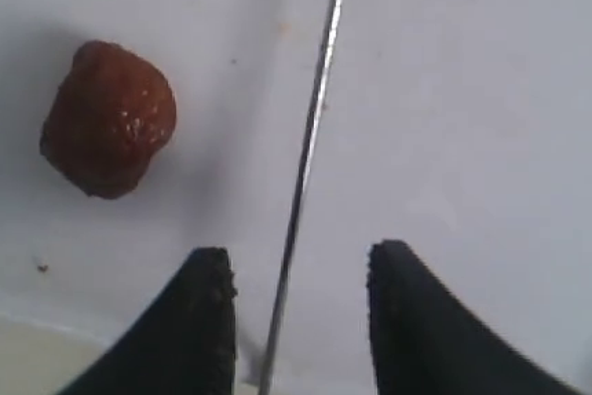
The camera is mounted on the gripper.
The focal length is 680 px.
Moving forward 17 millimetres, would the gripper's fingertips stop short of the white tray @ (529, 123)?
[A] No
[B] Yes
B
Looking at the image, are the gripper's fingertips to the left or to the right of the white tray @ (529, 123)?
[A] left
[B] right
A
